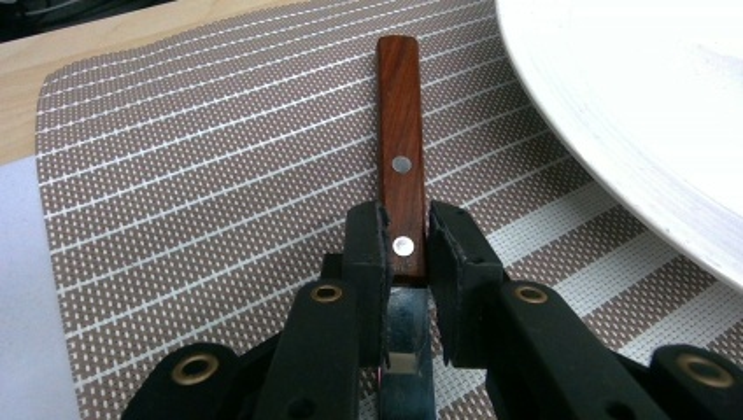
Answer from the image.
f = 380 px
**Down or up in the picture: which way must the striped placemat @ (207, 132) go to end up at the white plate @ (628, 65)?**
up

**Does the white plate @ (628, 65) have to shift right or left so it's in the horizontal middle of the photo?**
left

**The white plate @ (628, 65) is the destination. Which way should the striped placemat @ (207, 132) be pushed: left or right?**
right

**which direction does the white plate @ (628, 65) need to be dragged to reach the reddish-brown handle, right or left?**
left

